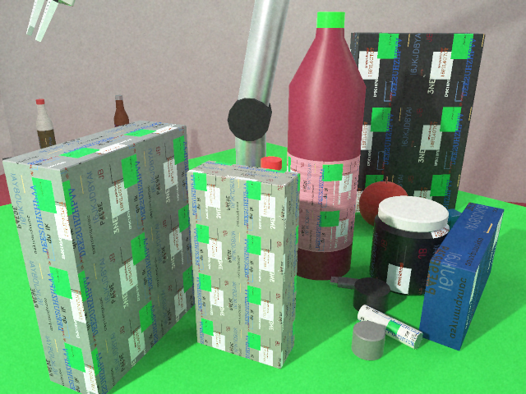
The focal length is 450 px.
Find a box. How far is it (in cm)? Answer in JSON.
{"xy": [245, 258], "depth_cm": 38.7}
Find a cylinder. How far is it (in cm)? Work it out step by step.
Pixel: (371, 294)
Edge pixels: (353, 293), (388, 296)
Size in pixels = sqrt((388 - 353)**2 + (296 - 293)**2) = 35 px
True size ~ 3.8 cm
Depth = focal length * true size / size in pixels = 450 * 3.8 / 35 = 48.9 cm
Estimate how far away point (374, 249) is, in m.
0.538
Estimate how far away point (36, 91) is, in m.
3.401
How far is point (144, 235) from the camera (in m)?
0.401
